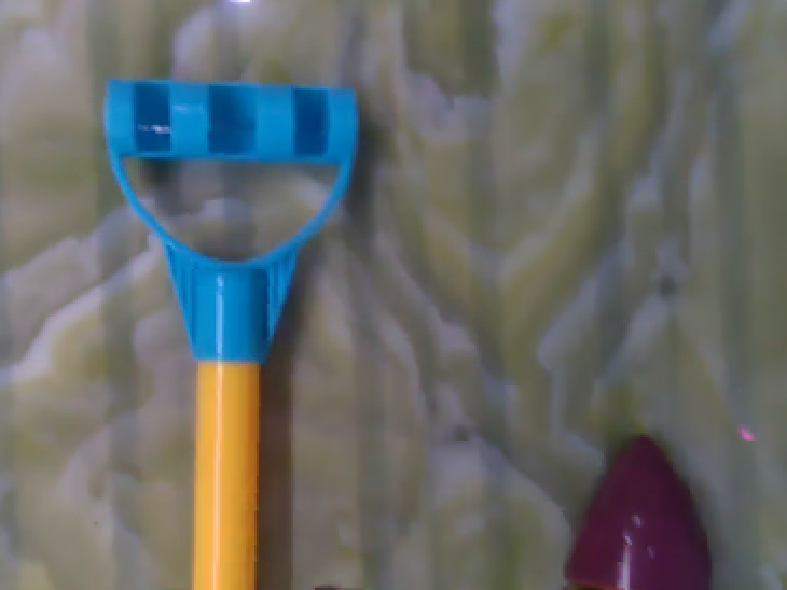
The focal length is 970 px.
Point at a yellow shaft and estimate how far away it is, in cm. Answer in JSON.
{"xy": [227, 380], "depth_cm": 29.2}
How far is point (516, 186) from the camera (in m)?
0.313
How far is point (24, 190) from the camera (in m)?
0.314
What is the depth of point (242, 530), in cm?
29.4
